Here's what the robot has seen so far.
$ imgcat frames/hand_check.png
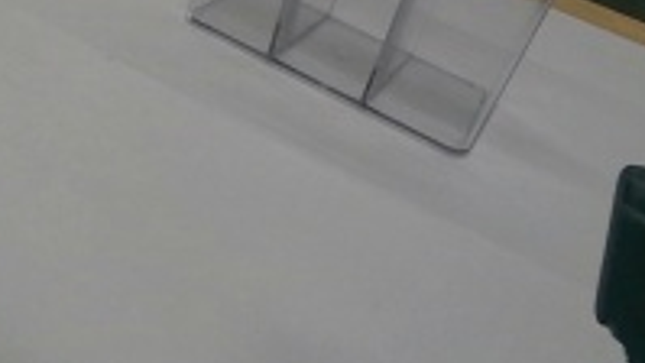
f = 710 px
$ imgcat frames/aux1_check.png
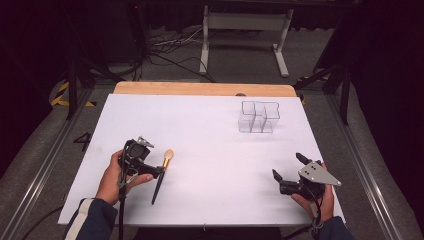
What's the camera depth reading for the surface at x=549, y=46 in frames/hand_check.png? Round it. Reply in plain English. Seen from the camera, the surface at x=549, y=46 in frames/hand_check.png lies at a depth of 0.37 m.
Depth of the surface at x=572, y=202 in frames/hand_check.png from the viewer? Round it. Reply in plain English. The surface at x=572, y=202 in frames/hand_check.png lies at roughly 0.27 m from the camera.
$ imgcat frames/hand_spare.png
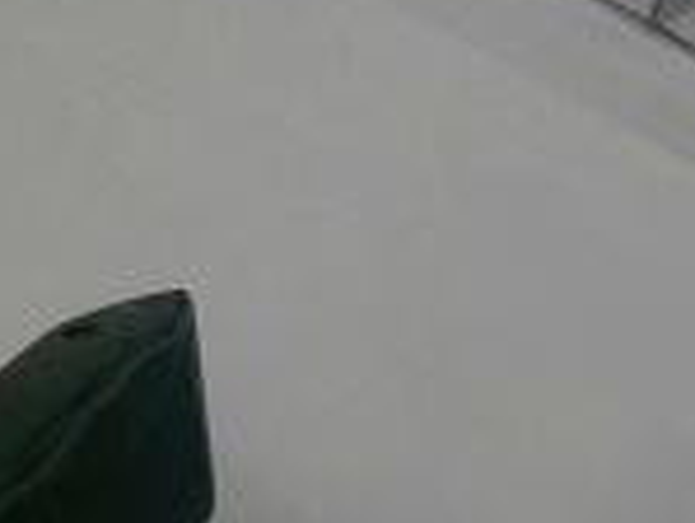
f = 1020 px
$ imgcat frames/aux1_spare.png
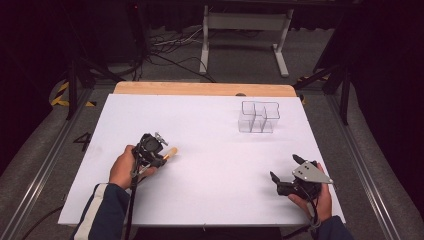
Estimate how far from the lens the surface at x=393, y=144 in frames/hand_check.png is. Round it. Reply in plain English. Relative to the camera, the surface at x=393, y=144 in frames/hand_check.png sits at a depth of 0.26 m.
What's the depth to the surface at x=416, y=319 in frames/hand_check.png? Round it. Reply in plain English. Looking through the camera, the surface at x=416, y=319 in frames/hand_check.png is about 0.20 m away.
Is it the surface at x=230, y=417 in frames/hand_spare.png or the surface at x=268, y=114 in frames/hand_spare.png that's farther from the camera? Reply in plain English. Comparing how far the surface at x=230, y=417 in frames/hand_spare.png and the surface at x=268, y=114 in frames/hand_spare.png are from the camera, the farther is the surface at x=268, y=114 in frames/hand_spare.png.
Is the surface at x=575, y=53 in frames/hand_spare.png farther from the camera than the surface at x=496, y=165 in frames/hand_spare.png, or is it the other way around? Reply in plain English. Out of the surface at x=575, y=53 in frames/hand_spare.png and the surface at x=496, y=165 in frames/hand_spare.png, the one further from the camera is the surface at x=575, y=53 in frames/hand_spare.png.
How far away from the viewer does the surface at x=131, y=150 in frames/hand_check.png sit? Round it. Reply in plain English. The camera is separated from the surface at x=131, y=150 in frames/hand_check.png by 0.22 m.
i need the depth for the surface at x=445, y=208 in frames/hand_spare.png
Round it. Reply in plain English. From the look of it, the surface at x=445, y=208 in frames/hand_spare.png is 0.20 m from the camera.
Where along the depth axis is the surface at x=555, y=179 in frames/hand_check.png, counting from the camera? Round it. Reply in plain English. The distance between the lens and the surface at x=555, y=179 in frames/hand_check.png is 0.28 m.
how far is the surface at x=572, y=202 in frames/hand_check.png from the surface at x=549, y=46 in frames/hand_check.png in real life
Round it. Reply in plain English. The distance from the surface at x=549, y=46 in frames/hand_check.png to the surface at x=572, y=202 in frames/hand_check.png is 0.13 m.
